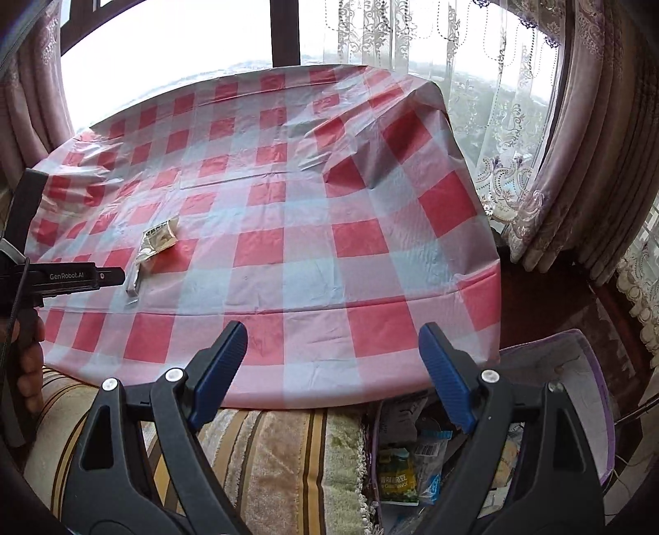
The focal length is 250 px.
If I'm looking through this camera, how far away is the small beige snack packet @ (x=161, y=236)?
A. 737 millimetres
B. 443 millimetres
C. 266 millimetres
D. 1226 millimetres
C

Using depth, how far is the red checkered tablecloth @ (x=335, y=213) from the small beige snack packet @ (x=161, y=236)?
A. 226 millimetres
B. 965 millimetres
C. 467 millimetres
A

